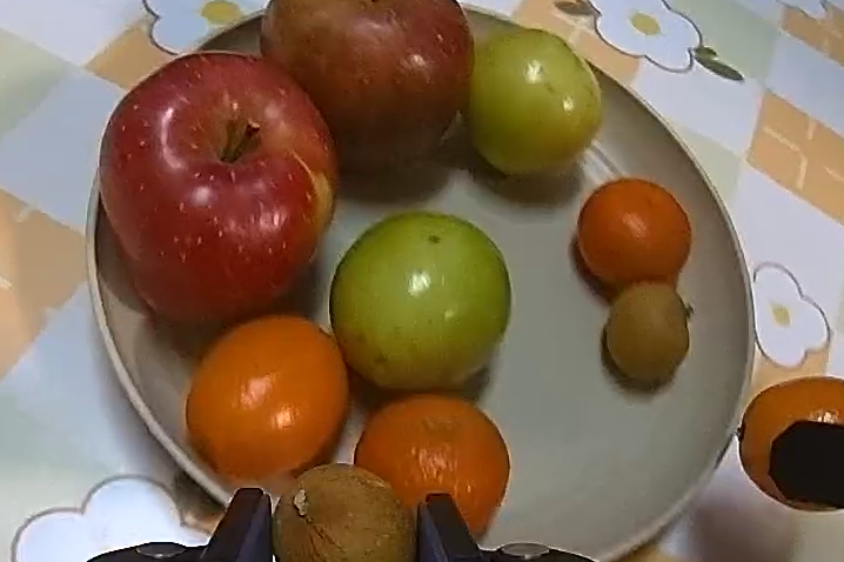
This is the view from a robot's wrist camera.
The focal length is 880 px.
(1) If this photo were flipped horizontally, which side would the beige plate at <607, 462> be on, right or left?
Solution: Left
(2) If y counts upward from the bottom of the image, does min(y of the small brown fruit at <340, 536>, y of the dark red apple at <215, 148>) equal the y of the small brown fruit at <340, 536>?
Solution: Yes
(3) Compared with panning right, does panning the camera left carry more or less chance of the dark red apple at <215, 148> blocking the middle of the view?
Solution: More
